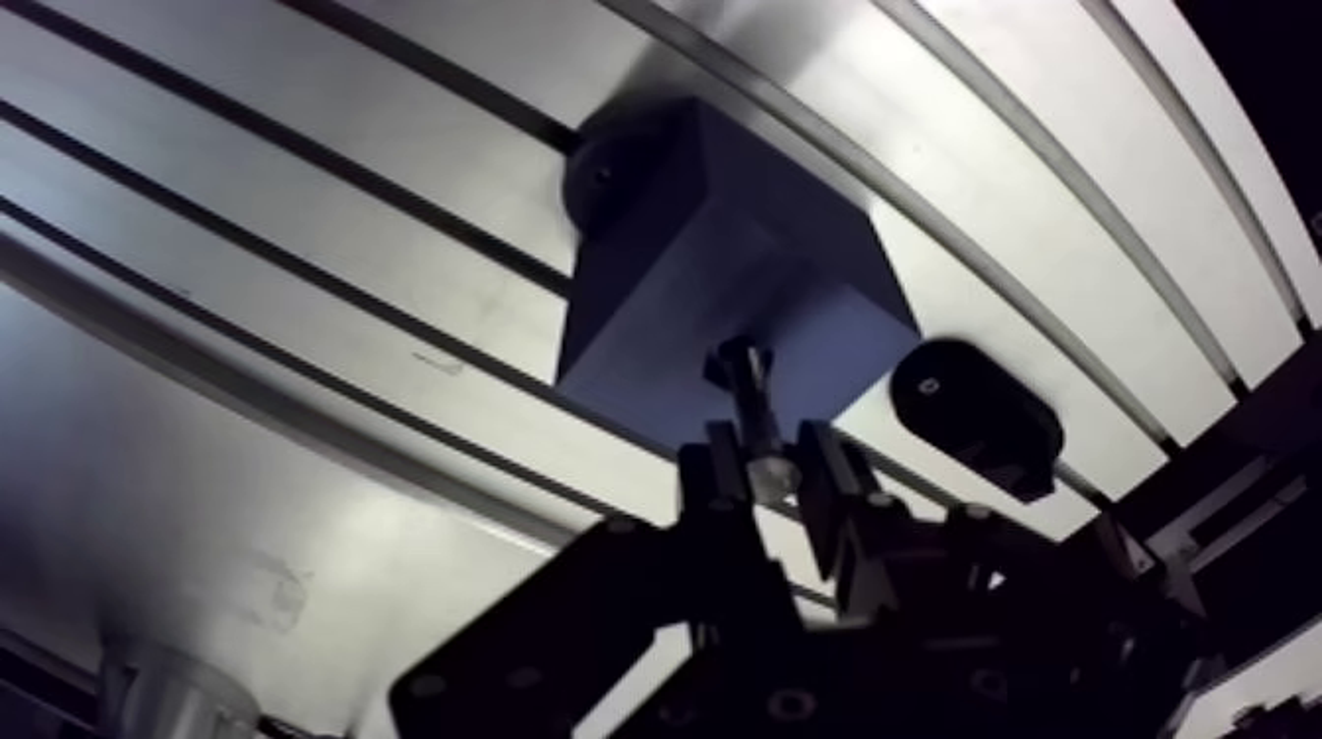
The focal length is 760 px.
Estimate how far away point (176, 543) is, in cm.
37.9
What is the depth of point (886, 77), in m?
0.216
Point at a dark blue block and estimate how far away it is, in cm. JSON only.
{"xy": [726, 252], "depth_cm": 18.2}
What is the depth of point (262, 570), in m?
0.390
